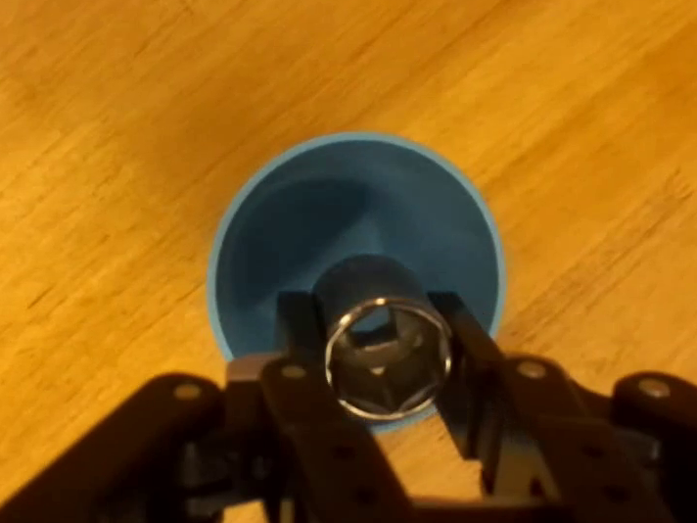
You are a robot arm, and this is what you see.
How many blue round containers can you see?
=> There is one blue round container.
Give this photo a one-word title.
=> Gripping
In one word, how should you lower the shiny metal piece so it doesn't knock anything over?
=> Slowly
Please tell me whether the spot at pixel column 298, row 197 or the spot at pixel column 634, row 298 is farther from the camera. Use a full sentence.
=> Given the spot at pixel column 298, row 197 and the spot at pixel column 634, row 298, the farther one from the lens is the spot at pixel column 634, row 298.
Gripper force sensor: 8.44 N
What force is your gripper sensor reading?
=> My gripper force sensor reads 8.44 N.
